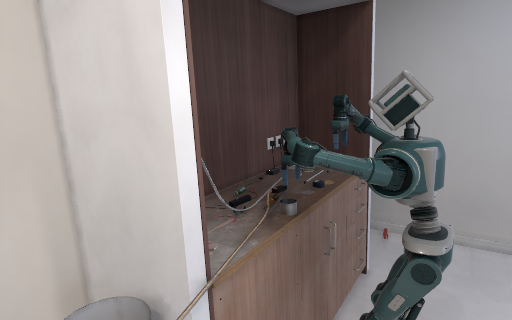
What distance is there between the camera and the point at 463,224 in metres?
2.973

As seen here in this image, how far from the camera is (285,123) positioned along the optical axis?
98.45 inches

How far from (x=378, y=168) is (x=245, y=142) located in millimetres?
1131

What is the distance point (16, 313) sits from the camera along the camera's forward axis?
3.560 feet

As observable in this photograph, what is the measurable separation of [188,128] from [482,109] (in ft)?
9.442

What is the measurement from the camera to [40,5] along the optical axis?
1.062 metres

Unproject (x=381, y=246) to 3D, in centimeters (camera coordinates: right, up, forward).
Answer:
(122.8, -84.7, 306.6)

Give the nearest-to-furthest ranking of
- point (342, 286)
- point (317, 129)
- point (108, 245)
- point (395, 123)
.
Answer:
point (108, 245)
point (395, 123)
point (342, 286)
point (317, 129)

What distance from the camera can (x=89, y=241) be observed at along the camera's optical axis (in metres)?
1.189

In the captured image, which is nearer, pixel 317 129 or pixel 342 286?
pixel 342 286

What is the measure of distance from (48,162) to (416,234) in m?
1.434

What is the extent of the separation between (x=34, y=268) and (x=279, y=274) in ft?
3.048

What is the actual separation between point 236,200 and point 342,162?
2.271 feet

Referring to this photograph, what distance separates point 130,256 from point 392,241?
9.240ft

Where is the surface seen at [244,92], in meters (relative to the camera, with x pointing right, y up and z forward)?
(-0.074, 0.436, 2.024)

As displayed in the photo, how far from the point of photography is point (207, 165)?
1785mm

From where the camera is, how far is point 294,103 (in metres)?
2.603

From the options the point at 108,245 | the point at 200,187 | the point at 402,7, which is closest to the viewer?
the point at 200,187

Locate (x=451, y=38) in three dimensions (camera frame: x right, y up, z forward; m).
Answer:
(1.718, 1.068, 2.753)

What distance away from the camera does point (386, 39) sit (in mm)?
3043

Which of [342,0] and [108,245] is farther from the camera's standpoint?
[342,0]

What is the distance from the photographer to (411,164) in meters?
1.052

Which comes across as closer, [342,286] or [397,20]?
[342,286]
